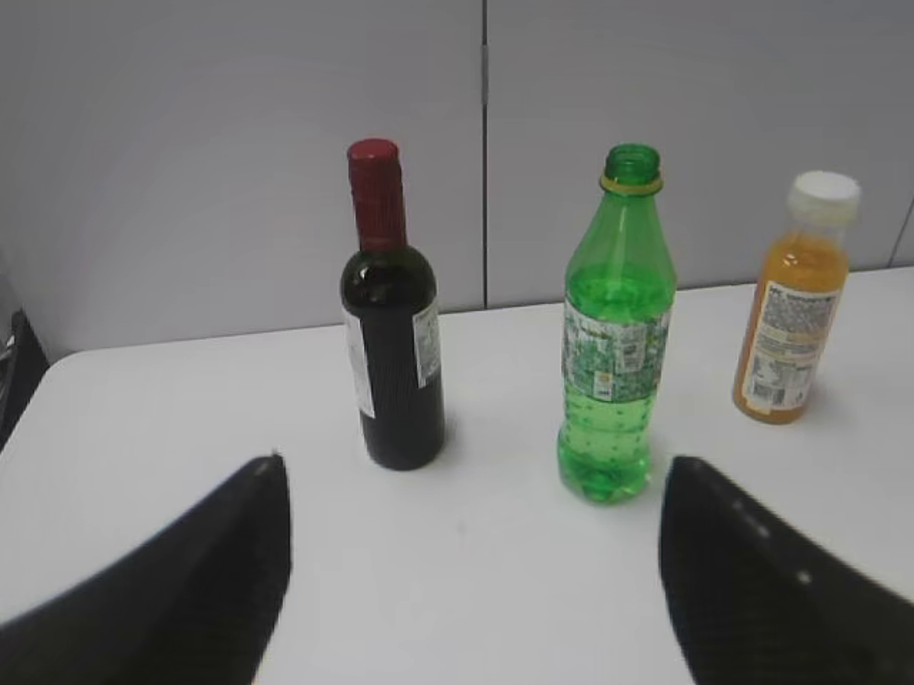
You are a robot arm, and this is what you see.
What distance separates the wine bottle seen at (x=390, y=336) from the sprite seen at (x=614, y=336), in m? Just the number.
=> 0.132
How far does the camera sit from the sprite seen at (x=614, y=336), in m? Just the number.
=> 0.363
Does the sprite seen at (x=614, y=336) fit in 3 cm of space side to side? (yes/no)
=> no
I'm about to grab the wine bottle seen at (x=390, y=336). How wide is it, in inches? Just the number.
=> 2.2
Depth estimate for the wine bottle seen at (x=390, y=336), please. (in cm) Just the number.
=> 41.6
